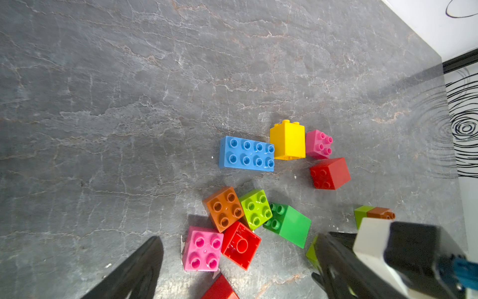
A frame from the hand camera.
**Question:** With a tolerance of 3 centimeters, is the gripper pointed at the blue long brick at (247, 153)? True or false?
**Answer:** True

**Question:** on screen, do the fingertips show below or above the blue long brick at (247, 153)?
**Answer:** Below

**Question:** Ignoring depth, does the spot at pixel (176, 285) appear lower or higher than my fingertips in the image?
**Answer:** Lower

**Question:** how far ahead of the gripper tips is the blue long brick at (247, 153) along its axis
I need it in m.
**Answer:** ~0.103 meters

